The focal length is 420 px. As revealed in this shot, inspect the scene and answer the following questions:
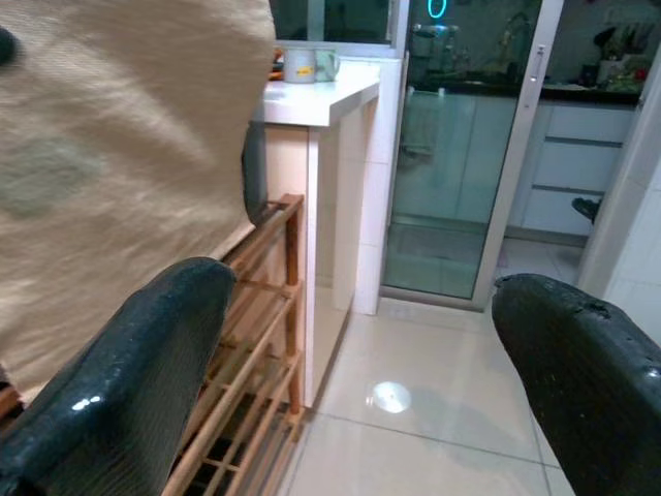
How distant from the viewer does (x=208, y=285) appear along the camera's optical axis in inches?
3.43

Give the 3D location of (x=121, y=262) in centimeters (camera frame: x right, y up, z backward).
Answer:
(-16.8, -1.6, -33.5)

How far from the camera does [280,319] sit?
29.45 inches

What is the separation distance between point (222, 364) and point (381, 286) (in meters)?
0.837

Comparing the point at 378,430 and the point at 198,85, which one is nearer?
the point at 198,85

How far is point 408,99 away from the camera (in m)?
1.161

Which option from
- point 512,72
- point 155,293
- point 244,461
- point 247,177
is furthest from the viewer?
point 512,72

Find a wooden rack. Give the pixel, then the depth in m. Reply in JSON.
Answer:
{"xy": [262, 340], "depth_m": 0.688}

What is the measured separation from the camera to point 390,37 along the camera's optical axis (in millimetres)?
1017

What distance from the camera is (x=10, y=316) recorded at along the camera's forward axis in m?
0.264

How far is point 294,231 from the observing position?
0.753 m

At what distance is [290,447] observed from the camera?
0.920 m

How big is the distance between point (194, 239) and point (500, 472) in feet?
2.788

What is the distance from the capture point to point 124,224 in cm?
33.0

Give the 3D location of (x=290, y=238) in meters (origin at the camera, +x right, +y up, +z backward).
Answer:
(-0.070, 0.009, -0.756)

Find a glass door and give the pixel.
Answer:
[454,155]

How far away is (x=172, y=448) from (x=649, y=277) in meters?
1.301

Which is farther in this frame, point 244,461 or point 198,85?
point 244,461
